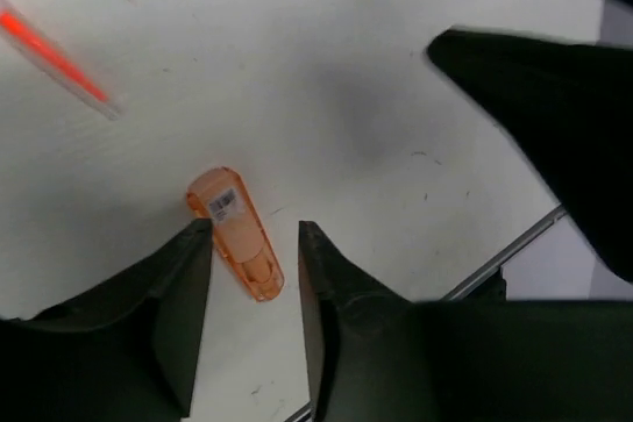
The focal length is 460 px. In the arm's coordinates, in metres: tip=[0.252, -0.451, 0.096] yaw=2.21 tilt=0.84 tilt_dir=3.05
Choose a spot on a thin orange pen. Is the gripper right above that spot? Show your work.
Thin orange pen: at (29, 37)
Where the gripper would land: (162, 177)
Offset right in the image: about -0.047 m
Offset up in the image: about 0.060 m
Image right, in the arm's axes = (cos(yaw), sin(yaw)) = (cos(2.21), sin(2.21)) = (-0.597, 0.803)
Image up, in the arm's axes = (-sin(yaw), cos(yaw)) = (-0.803, -0.597)
Move = offset right * image right + offset up * image up = -0.047 * (-0.597, 0.803) + 0.060 * (-0.803, -0.597) = (-0.020, -0.074) m
Target = tip + move = (0.252, -0.451) + (-0.020, -0.074) = (0.232, -0.525) m
Length of the move = sqrt((-0.020)^2 + (-0.074)^2) = 0.077 m
Lined up (within 0.02 m)? 0.077 >= 0.02, so no
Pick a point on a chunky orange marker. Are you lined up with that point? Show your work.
Chunky orange marker: at (236, 249)
Where the gripper would land: (162, 177)
Offset right in the image: about 0.033 m
Offset up in the image: about -0.042 m
Image right, in the arm's axes = (cos(yaw), sin(yaw)) = (cos(2.21), sin(2.21)) = (-0.597, 0.803)
Image up, in the arm's axes = (-sin(yaw), cos(yaw)) = (-0.803, -0.597)
Move = offset right * image right + offset up * image up = 0.033 * (-0.597, 0.803) + (-0.042) * (-0.803, -0.597) = (0.014, 0.052) m
Target = tip + move = (0.252, -0.451) + (0.014, 0.052) = (0.266, -0.399) m
Length of the move = sqrt(0.014^2 + 0.052^2) = 0.054 m
Lined up (within 0.02 m)? 0.054 >= 0.02, so no
